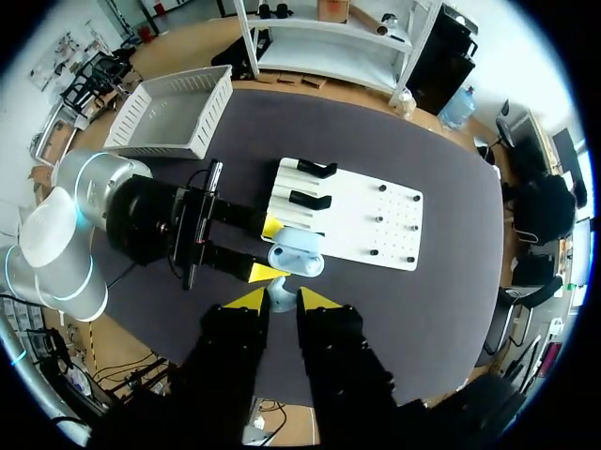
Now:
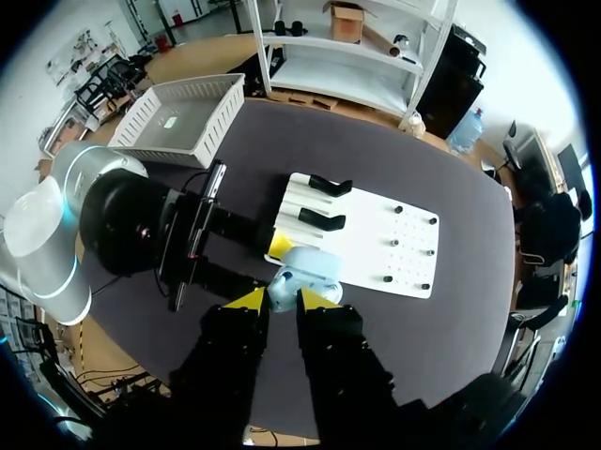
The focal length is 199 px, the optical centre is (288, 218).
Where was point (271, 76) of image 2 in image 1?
[259, 58]
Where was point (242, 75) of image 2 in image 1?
[229, 66]
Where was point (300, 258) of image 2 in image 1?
[288, 237]
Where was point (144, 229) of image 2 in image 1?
[162, 224]
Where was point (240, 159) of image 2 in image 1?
[233, 148]
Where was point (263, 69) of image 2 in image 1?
[250, 53]
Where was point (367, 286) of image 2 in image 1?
[354, 259]
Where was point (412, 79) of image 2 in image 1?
[401, 56]
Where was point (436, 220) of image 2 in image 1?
[419, 197]
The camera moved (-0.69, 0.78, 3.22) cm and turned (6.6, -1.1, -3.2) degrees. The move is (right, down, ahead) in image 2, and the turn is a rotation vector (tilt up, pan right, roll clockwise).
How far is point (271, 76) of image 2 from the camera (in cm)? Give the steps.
Match in image 1: (259, 58)
Lens distortion: too large to triangulate
Depth ≈ 132.9 cm
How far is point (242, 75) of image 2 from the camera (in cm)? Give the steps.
Match in image 1: (229, 66)
Lens distortion: too large to triangulate
Depth ≈ 35.4 cm
